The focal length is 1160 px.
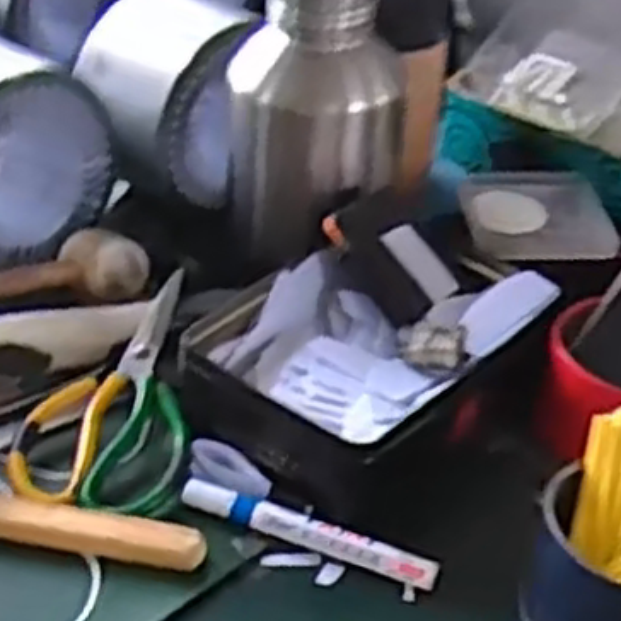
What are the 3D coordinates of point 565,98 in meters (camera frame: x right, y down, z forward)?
(0.199, -0.166, 0.939)

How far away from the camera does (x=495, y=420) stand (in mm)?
728

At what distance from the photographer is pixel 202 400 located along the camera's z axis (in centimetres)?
67.8

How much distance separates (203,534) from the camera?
619 mm

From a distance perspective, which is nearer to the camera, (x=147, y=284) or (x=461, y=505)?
(x=461, y=505)

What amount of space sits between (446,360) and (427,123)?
0.30m

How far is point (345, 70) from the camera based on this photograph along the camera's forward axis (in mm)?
790

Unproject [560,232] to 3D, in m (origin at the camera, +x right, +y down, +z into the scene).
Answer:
(0.181, -0.056, 0.868)

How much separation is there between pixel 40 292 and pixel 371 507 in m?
0.30

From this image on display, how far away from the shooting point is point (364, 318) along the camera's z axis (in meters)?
0.73

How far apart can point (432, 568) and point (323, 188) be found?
29.9cm

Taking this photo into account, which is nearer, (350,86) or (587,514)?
(587,514)

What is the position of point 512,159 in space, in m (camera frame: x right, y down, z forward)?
(0.157, -0.117, 0.928)

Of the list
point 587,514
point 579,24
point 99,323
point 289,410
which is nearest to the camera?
point 587,514

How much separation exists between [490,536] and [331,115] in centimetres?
30.8

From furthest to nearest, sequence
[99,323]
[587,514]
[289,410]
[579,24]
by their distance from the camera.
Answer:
[579,24], [99,323], [289,410], [587,514]

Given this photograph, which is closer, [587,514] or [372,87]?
[587,514]

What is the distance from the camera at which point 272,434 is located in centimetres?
66.1

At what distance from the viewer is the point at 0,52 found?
0.81 m

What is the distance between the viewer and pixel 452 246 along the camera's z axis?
0.84 metres

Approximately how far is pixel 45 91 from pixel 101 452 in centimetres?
27.6

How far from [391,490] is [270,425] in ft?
0.26

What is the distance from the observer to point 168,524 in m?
0.62
